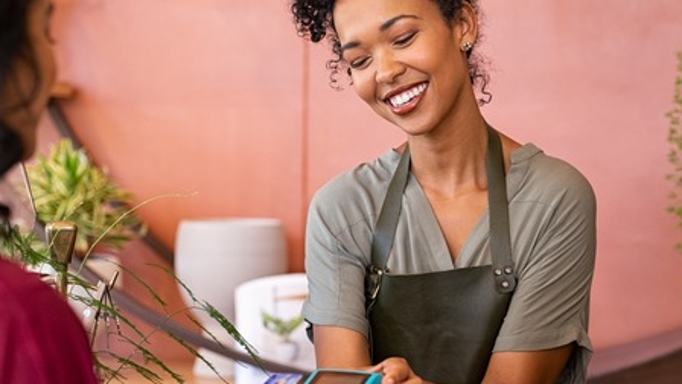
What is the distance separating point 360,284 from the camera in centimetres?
201

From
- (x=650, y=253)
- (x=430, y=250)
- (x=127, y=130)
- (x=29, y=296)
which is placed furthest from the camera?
(x=127, y=130)

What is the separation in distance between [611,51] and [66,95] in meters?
1.57

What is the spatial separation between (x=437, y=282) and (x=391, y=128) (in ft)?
4.42

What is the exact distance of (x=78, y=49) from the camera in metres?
3.60

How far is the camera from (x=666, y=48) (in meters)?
2.88

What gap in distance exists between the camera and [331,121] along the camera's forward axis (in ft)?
10.9

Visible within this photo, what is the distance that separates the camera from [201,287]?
321 cm

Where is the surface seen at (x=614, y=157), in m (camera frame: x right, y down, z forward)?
(0.67, -0.08, 2.95)

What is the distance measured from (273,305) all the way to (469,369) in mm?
1152

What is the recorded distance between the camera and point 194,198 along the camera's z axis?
11.6 ft

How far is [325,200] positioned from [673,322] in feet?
4.01

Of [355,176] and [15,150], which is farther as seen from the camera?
[355,176]

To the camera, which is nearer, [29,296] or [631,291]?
[29,296]

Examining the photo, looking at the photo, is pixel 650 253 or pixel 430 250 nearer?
pixel 430 250

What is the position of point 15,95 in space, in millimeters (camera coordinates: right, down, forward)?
(-237, -71, 913)

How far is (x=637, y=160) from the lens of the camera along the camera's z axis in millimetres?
2931

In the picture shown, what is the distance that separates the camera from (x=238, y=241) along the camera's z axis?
3.19 m

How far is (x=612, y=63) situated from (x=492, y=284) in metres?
1.17

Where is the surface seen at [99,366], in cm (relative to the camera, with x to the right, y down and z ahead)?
(-27, 20, 139)

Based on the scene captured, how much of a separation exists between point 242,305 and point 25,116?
219 cm

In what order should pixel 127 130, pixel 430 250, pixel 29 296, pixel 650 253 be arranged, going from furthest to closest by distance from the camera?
pixel 127 130
pixel 650 253
pixel 430 250
pixel 29 296

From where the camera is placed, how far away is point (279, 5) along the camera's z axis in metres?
3.37
